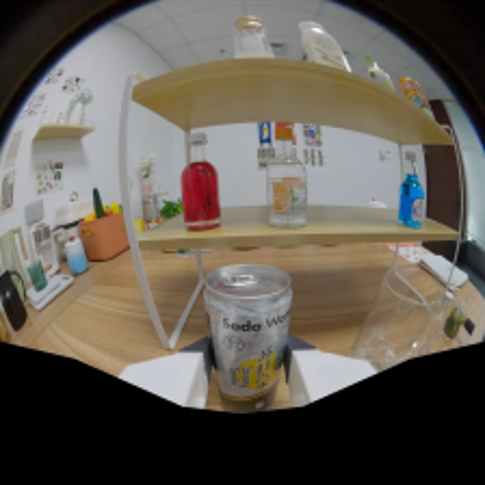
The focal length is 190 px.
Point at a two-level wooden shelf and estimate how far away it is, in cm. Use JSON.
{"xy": [293, 228], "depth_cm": 17.1}
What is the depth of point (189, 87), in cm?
14.1
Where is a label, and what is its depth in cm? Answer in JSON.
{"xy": [286, 193], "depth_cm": 16.1}
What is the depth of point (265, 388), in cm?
9.8
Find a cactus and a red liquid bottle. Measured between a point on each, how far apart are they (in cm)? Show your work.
Cactus: at (98, 202), depth ≈ 46.9 cm
Red liquid bottle: at (200, 185), depth ≈ 16.9 cm
Gap in the image plane ≈ 43.5 cm
Depth gap = 46.9 - 16.9 = 30.0 cm
Distance = √(gap in the image plane² + depth gap²) = √(43.5² + 30.0²) = 52.8 cm
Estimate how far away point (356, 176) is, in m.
1.761
